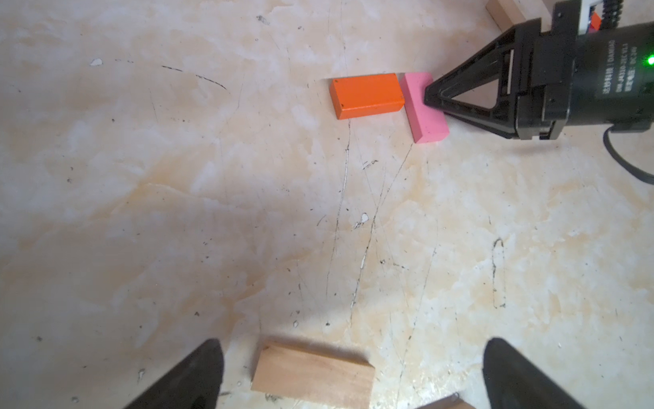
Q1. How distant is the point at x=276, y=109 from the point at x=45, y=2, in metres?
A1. About 0.174 metres.

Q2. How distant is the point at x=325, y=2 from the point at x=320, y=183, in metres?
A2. About 0.173 metres.

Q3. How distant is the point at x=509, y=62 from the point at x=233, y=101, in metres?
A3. About 0.214 metres.

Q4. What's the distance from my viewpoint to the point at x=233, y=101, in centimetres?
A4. Its depth is about 22.0 centimetres.

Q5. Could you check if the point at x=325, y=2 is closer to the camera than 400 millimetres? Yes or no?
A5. yes

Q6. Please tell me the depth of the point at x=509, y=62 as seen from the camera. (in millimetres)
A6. Around 190 millimetres.

